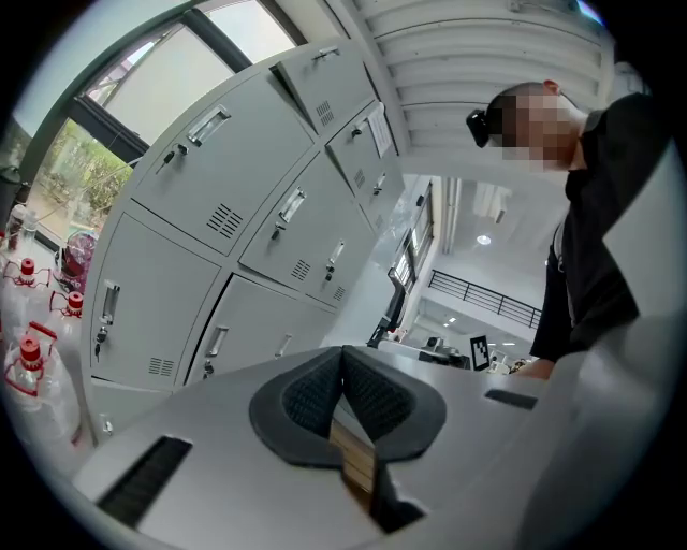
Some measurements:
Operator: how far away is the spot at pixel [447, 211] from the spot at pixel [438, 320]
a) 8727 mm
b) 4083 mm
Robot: b) 4083 mm
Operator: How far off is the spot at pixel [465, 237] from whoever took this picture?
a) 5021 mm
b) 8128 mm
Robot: a) 5021 mm
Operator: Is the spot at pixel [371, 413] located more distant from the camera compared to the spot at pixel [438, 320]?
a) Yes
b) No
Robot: b) No
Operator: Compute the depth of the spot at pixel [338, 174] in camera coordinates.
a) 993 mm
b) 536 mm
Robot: b) 536 mm
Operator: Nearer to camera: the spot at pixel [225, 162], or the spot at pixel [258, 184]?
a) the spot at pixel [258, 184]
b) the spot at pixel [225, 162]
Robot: b) the spot at pixel [225, 162]
